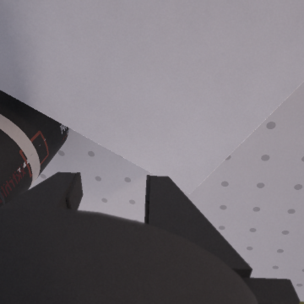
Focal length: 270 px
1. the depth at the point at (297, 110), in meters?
around 0.193 meters
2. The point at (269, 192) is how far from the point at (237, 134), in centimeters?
around 11.9 centimeters
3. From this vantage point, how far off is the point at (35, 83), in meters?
around 0.153 meters
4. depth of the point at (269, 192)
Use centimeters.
around 24.2 centimeters
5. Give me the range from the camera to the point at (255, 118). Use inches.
around 5.6 inches
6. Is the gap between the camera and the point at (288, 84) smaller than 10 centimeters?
no
